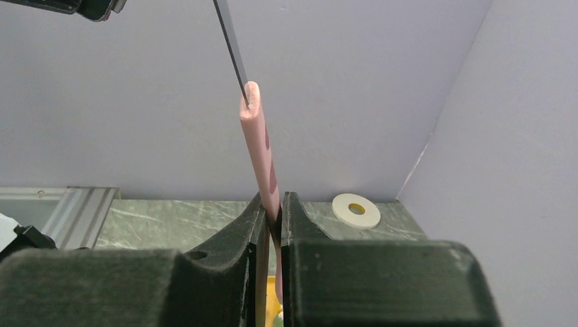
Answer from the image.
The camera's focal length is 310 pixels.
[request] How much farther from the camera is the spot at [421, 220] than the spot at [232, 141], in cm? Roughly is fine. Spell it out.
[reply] Twelve centimetres
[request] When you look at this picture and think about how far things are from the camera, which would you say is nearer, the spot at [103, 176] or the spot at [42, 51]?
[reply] The spot at [42, 51]
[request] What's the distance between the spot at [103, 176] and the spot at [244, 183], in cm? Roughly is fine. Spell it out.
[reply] Thirty centimetres
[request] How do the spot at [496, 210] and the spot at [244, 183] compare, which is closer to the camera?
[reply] The spot at [496, 210]
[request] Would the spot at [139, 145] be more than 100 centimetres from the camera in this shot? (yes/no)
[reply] No
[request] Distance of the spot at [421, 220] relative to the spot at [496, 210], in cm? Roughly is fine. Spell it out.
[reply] Twenty-one centimetres
